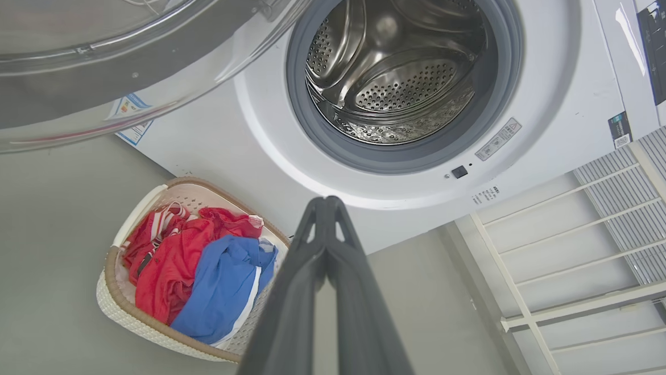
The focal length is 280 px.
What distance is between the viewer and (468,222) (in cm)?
204.2

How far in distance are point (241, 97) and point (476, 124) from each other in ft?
1.270

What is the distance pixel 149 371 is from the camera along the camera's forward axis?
43.6 centimetres

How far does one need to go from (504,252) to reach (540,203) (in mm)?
413

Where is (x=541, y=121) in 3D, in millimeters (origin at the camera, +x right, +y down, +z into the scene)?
(327, -104, 423)

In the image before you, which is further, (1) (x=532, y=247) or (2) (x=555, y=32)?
(1) (x=532, y=247)

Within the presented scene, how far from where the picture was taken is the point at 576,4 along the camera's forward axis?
0.312 meters

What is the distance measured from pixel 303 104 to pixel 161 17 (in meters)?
0.246

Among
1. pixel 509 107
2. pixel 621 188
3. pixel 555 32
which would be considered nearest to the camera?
pixel 555 32

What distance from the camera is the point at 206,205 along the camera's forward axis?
526mm

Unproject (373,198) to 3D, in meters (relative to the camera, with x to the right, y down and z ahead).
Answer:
(0.083, 0.023, 0.579)

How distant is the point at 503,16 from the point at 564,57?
4.18 inches

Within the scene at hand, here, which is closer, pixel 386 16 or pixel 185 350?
pixel 185 350

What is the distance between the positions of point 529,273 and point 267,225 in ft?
6.495

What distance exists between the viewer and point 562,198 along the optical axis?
1.750 meters

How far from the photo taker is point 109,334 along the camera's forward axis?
0.420 meters

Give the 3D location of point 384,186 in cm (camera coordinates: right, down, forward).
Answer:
(10.3, -0.1, 56.0)

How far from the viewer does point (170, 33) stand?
252 mm

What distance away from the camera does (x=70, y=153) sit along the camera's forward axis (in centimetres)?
48.8

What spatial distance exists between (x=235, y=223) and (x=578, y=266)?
207.2cm

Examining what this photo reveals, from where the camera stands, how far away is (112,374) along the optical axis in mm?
402

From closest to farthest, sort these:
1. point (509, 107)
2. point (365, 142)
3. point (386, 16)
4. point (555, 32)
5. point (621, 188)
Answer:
point (555, 32) → point (509, 107) → point (365, 142) → point (386, 16) → point (621, 188)

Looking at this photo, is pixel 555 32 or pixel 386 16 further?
pixel 386 16
